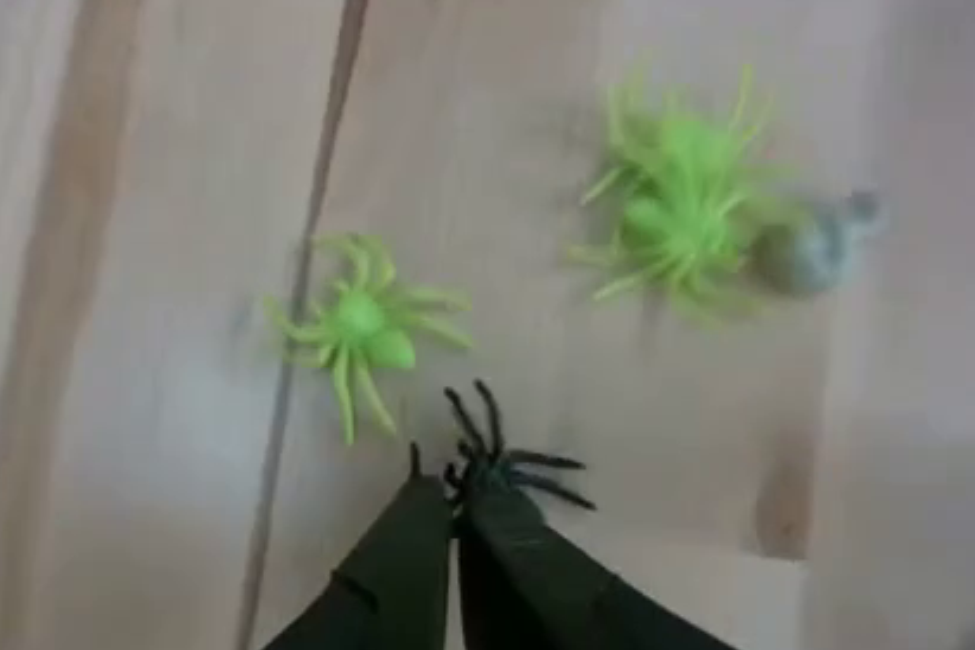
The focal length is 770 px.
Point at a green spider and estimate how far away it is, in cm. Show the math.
Pixel: (684, 179)
Opposite edges: (604, 177), (771, 195)
Size in the image = √((771 − 604)² + (195 − 177)²) = 168 px
Actual size ≈ 2.8 cm
Depth = focal length × actual size / size in the image = 770 × 2.8 / 168 = 12.8 cm
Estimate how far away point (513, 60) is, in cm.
12.7
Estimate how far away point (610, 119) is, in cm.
12.7
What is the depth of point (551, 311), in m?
0.12
